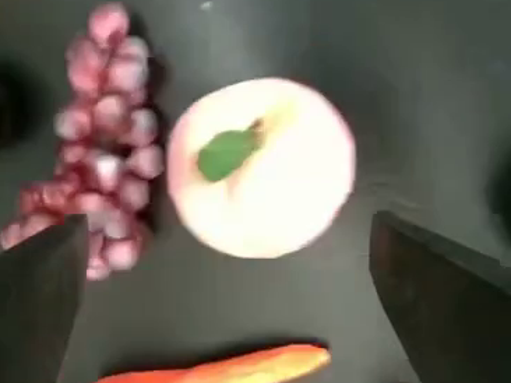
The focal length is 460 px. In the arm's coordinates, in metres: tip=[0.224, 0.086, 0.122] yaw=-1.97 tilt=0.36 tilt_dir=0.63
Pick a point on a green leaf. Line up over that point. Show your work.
Green leaf: at (226, 155)
Where the gripper would land: (271, 189)
Error right in the picture ≈ -0.015 m
Error up in the picture ≈ 0.011 m
Picture right, in the arm's axes = (cos(yaw), sin(yaw)) = (cos(-1.97), sin(-1.97)) = (-0.389, -0.921)
Picture up, in the arm's axes = (-sin(yaw), cos(yaw)) = (0.921, -0.389)
Move = error right * picture right + error up * picture up = -0.015 * (-0.389, -0.921) + 0.011 * (0.921, -0.389) = (0.016, 0.010) m
Target = tip + move = (0.224, 0.086) + (0.016, 0.010) = (0.240, 0.096) m
Distance to move = sqrt(0.016^2 + 0.010^2) = 0.019 m
Lined up before moving (within 0.02 m)? 0.019 < 0.02, so yes
